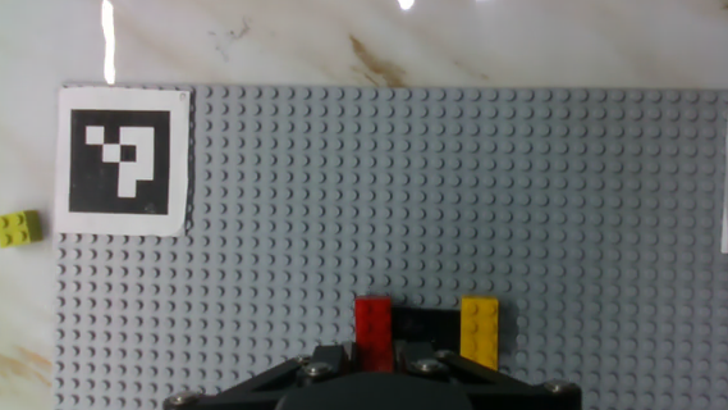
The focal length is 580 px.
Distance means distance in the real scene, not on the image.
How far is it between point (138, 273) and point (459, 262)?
0.507 ft

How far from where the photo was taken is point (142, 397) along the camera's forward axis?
28.8 cm

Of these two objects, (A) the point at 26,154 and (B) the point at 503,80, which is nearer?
(B) the point at 503,80

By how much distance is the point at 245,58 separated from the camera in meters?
0.28

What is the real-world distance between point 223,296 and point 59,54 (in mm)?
145

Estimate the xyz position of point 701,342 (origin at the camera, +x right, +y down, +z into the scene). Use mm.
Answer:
(150, 61, 255)

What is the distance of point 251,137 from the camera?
0.28 m

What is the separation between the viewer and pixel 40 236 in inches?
11.52

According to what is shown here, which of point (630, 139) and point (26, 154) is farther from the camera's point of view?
point (26, 154)

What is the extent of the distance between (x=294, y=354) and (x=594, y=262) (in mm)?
145

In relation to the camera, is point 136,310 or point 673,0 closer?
point 673,0

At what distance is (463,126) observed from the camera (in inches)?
10.51

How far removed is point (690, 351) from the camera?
0.26 m

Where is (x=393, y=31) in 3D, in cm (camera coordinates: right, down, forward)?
(1.4, -8.2, 27.1)

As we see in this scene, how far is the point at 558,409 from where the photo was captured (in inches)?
5.06

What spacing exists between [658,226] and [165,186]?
0.23 meters

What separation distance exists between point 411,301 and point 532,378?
0.213ft

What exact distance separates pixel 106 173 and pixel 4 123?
61 millimetres

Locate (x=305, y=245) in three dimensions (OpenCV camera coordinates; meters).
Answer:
(-0.028, 0.019, 0.275)

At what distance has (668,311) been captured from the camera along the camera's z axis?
256 mm

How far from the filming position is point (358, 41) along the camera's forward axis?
27.3cm
